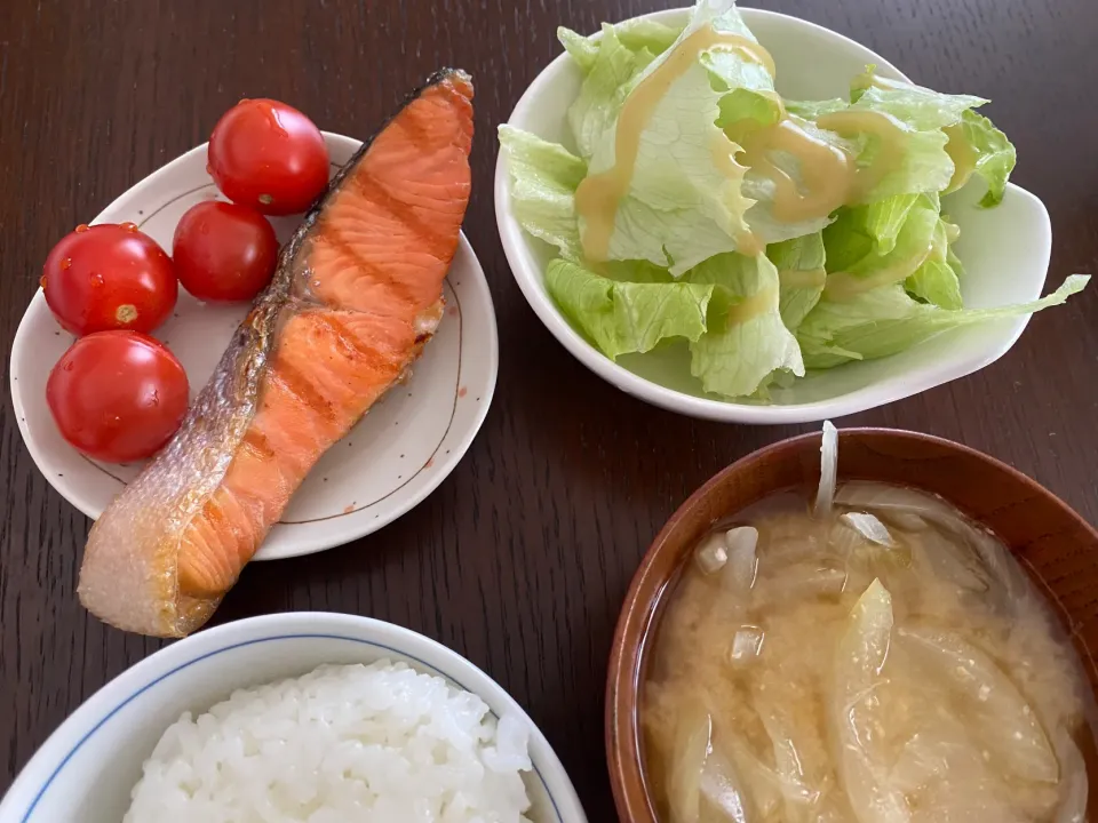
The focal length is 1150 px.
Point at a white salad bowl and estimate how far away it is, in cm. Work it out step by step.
Position in the image: (825, 393)
Edges: (495, 188), (1035, 297)
Size in pixels = sqrt((1035 - 495)^2 + (297 - 188)^2) = 551 px
Physical size ≈ 12.9 cm
Distance = focal length * physical size / size in pixels = 1150 * 12.9 / 551 = 26.9 cm
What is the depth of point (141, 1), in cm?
32.4
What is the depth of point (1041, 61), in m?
0.327
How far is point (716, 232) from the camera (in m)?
0.261
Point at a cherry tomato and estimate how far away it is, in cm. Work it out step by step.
Position in the image: (117, 396)
Edges: (46, 393), (185, 397)
Size in pixels = sqrt((185 - 46)^2 + (397 - 393)^2) = 139 px
Physical size ≈ 3.2 cm
Distance = focal length * physical size / size in pixels = 1150 * 3.2 / 139 = 26.5 cm
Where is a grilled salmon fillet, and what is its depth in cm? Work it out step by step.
Position in the image: (293, 372)
Edges: (119, 628), (471, 88)
Size in pixels = sqrt((471 - 119)^2 + (628 - 88)^2) = 645 px
Physical size ≈ 15.1 cm
Distance = focal length * physical size / size in pixels = 1150 * 15.1 / 645 = 26.9 cm
